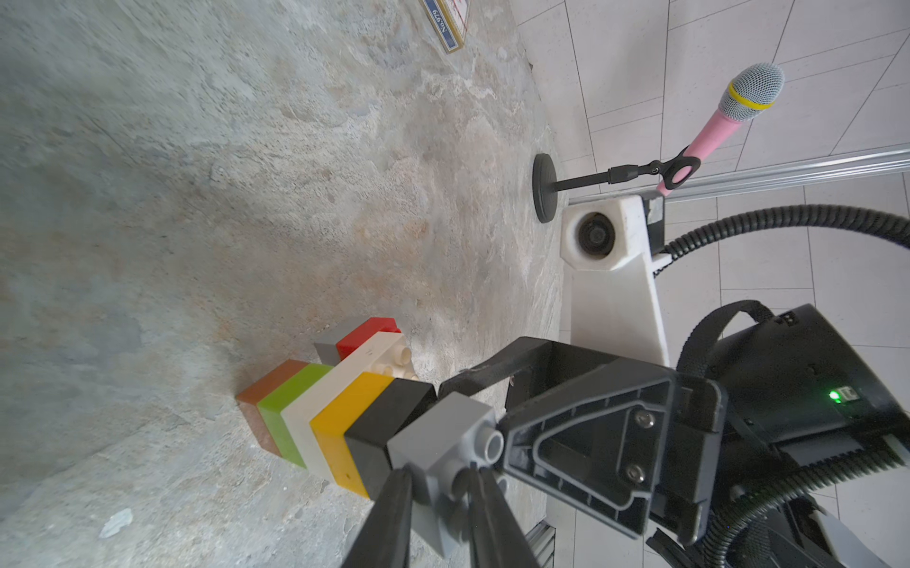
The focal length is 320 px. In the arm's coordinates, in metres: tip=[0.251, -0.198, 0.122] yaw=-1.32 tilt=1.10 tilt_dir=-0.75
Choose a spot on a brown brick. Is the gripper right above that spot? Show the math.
Brown brick: pixel (268, 389)
Spot straight below the gripper: (348, 448)
Offset right in the picture ≈ 0.001 m
Offset up in the picture ≈ 0.014 m
Picture right, in the arm's axes = (cos(yaw), sin(yaw)) = (cos(-1.32), sin(-1.32)) = (0.248, -0.969)
Picture up, in the arm's axes = (-sin(yaw), cos(yaw)) = (0.969, 0.248)
Move = offset right × picture right + offset up × picture up = 0.001 × (0.248, -0.969) + 0.014 × (0.969, 0.248) = (0.014, 0.003) m
Goal = tip + move = (0.251, -0.198) + (0.014, 0.003) = (0.265, -0.195) m
Length of the move = √(0.014² + 0.003²) = 0.014 m
Lined up (within 0.02 m)? 0.014 < 0.02, so yes
